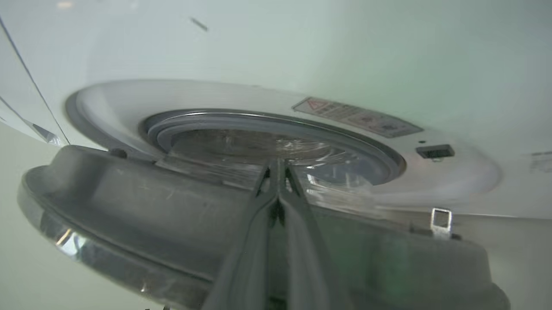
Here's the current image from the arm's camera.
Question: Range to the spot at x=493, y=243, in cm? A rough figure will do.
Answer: Roughly 45 centimetres from the viewpoint.

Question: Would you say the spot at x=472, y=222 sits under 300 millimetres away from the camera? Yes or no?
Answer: no

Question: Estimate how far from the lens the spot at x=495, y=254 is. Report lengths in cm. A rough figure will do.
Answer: The depth is 44 centimetres.

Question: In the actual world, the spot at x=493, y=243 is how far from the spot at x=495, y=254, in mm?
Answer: Somewhere around 23 millimetres.

